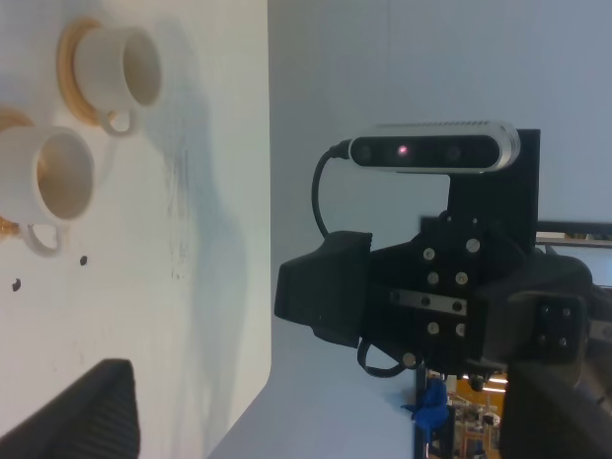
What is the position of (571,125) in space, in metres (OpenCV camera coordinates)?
(0.306, -0.120, 0.700)

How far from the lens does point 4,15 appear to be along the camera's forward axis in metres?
0.338

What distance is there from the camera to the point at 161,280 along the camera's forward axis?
20.50 inches

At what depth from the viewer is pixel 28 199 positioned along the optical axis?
325mm

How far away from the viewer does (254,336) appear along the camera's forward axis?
0.750 metres

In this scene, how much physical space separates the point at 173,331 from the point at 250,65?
1.095 ft

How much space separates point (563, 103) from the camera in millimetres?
699

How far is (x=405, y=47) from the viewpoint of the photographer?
2.445 feet

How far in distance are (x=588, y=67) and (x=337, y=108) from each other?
11.69 inches

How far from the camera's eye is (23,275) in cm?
36.0

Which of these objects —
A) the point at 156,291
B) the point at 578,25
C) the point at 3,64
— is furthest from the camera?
the point at 578,25

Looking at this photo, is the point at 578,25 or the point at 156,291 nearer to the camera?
the point at 156,291

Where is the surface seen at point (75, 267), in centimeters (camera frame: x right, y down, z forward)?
(-15.5, 2.5, 40.7)

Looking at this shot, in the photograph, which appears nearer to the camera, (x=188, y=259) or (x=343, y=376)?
(x=188, y=259)

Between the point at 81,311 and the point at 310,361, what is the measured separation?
20.20 inches

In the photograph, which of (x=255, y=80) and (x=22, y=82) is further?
(x=255, y=80)

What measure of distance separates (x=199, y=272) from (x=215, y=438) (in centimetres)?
18.8

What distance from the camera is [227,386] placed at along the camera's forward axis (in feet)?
2.201

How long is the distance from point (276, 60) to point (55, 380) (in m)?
0.536

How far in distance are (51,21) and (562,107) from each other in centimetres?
55.7

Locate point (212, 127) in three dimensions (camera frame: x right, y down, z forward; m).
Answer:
(-0.095, -0.104, 0.614)

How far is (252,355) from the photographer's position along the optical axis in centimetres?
74.4

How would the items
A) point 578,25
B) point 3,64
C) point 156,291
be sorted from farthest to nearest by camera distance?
point 578,25
point 156,291
point 3,64
